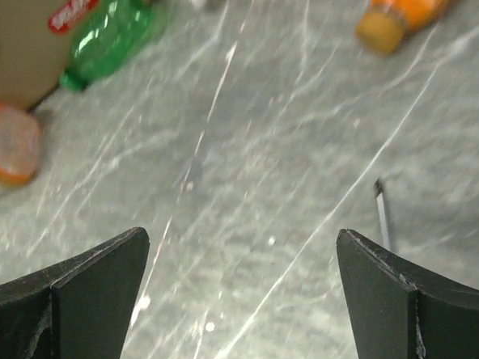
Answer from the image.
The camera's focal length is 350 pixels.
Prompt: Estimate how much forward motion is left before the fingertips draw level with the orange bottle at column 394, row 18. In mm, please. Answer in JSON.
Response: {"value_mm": 222}

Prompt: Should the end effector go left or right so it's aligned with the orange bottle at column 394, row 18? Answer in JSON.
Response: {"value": "right"}

